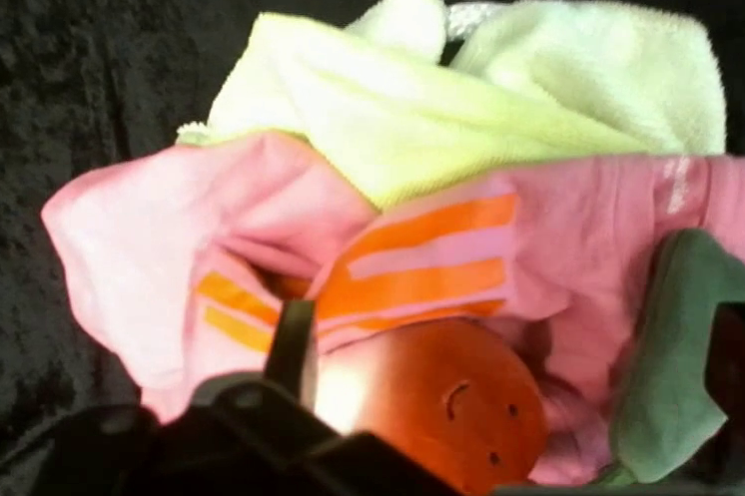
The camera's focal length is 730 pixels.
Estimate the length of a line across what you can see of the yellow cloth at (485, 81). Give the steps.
Actual size ≈ 20.4 cm
Endpoints: (178, 133), (709, 44)
Apparent size = √((709 − 178)² + (133 − 44)²) = 538 px
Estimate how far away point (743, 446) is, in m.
0.312
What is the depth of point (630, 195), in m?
0.230
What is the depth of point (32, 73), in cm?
31.8
